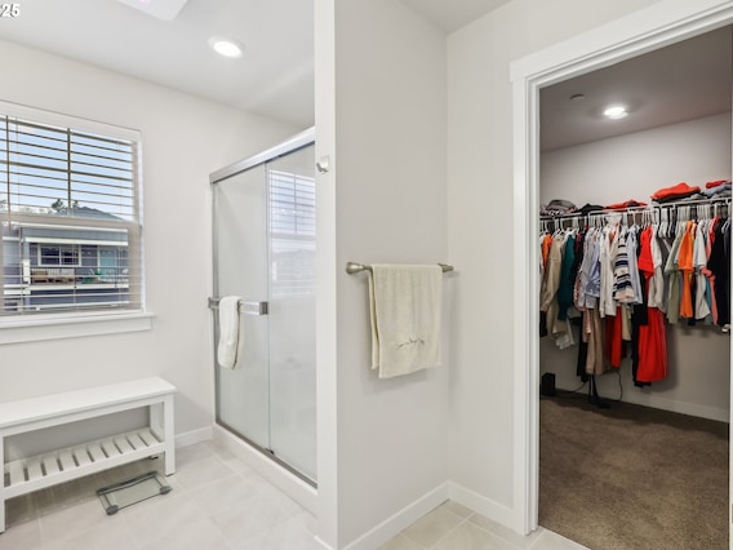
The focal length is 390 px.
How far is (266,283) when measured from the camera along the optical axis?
7.67ft

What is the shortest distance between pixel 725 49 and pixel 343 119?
2270mm

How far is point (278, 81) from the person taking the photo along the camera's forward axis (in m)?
2.57

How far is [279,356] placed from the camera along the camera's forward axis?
226 cm

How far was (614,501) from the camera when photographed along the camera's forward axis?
2.02 metres

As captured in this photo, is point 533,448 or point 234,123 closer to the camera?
point 533,448

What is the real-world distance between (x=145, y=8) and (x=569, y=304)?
3.50 metres

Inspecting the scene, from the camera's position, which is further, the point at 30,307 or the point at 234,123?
the point at 234,123

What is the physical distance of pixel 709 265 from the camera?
8.85 ft

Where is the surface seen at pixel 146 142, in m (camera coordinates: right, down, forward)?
(-1.42, -0.86, 2.58)

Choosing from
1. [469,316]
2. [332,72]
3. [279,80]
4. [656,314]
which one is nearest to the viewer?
[332,72]

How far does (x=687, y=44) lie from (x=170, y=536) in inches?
141

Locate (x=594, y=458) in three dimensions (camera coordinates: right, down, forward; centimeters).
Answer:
(146, 118, 250)

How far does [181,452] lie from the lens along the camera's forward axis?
2.63 metres

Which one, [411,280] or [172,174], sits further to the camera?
[172,174]

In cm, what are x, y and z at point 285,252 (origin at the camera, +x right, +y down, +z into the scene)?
(-44, -13, 219)

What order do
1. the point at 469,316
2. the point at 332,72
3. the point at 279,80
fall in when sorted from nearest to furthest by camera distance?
1. the point at 332,72
2. the point at 469,316
3. the point at 279,80

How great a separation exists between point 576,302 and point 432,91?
90.3 inches

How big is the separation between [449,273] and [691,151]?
8.87 ft

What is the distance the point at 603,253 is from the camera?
3.16m

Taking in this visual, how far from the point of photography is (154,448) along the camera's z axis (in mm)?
2277

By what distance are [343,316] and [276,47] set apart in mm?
1596

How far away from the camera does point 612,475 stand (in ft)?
7.51
